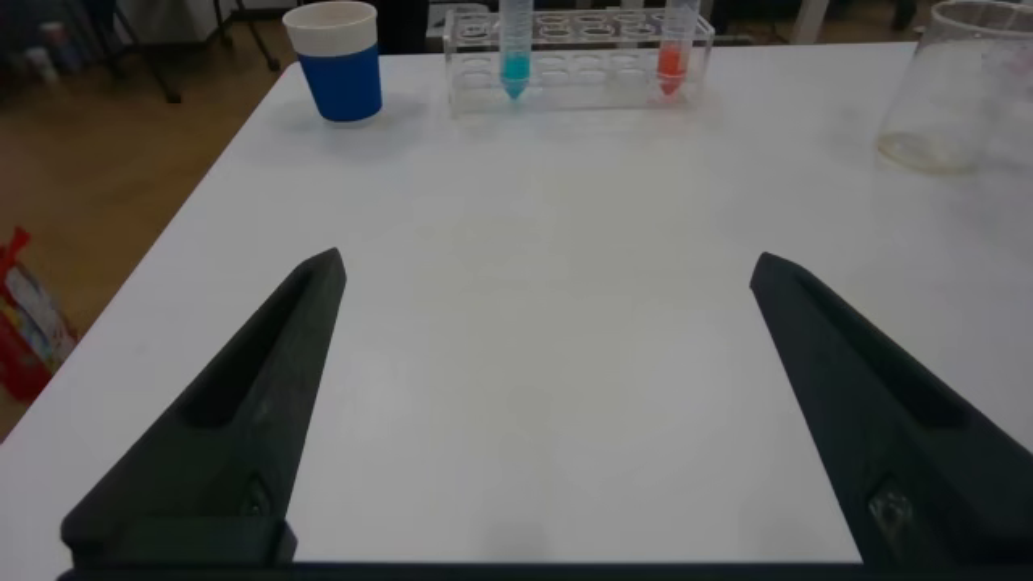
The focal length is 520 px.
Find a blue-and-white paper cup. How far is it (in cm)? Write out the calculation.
Location: (346, 65)
Opposite edges: (301, 63), (377, 59)
Span in pixels = sqrt((377 - 301)**2 + (63 - 59)**2) = 76 px
Actual span ~ 6.3 cm
Distance = focal length * actual span / span in pixels = 520 * 6.3 / 76 = 43.1 cm
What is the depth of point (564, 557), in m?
0.212
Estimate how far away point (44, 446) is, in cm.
25.1
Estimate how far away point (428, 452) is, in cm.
24.7
